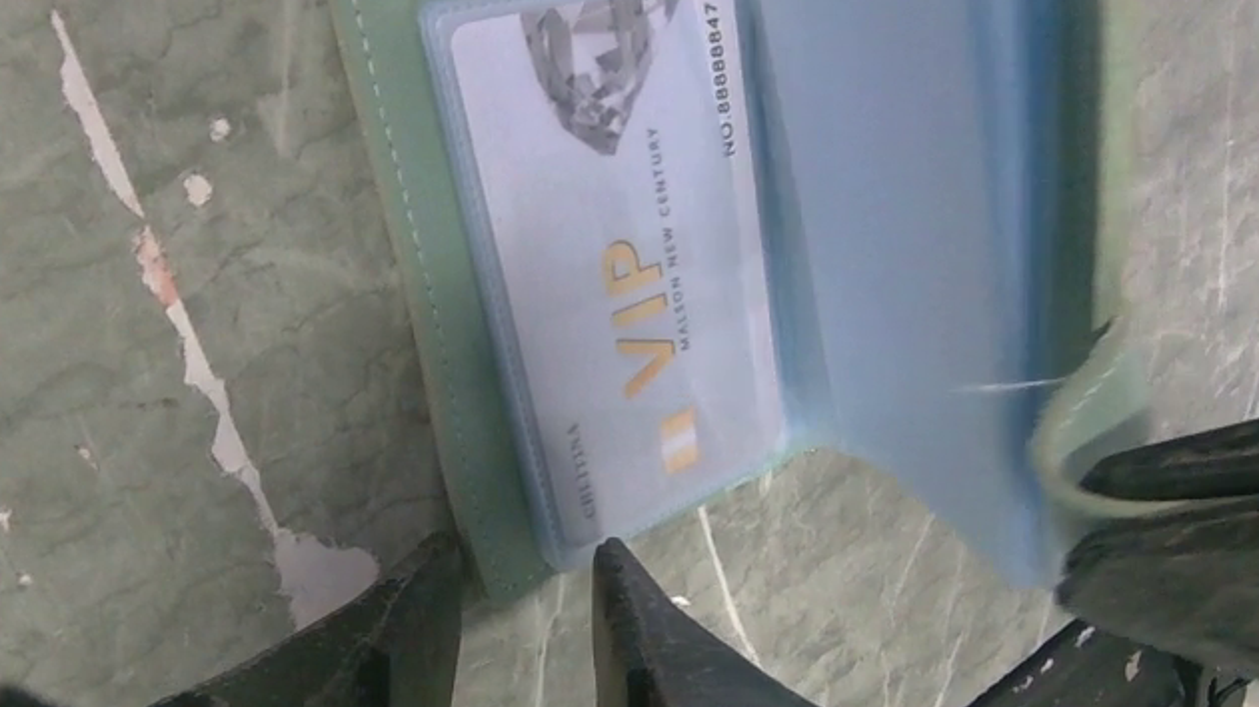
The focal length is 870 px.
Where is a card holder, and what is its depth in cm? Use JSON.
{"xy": [740, 214], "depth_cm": 15.8}
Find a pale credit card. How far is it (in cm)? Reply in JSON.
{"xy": [600, 80], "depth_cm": 13.7}
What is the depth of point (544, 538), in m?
0.155
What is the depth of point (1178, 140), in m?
0.237
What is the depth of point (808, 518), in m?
0.199
